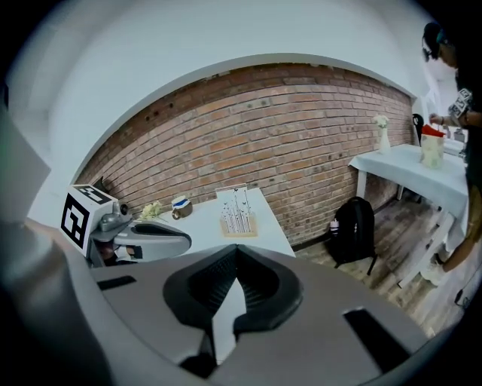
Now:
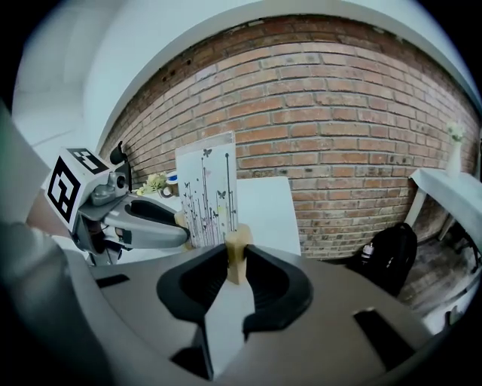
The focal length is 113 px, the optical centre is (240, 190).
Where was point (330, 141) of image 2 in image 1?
[282, 158]
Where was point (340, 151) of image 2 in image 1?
[289, 163]
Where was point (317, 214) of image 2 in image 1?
[285, 208]
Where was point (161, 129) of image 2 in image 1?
[148, 163]
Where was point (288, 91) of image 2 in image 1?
[250, 130]
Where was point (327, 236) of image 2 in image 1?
[299, 222]
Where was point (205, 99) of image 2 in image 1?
[189, 138]
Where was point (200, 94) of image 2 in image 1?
[184, 134]
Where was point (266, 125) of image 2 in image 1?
[238, 155]
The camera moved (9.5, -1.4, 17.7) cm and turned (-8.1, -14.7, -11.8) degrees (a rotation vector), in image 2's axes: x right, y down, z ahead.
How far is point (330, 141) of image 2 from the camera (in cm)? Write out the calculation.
In image 1: (282, 158)
Lens distortion: too large to triangulate
Depth ≈ 36.6 cm
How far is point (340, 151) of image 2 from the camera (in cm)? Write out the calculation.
In image 1: (289, 163)
Lens distortion: too large to triangulate
Depth ≈ 36.6 cm
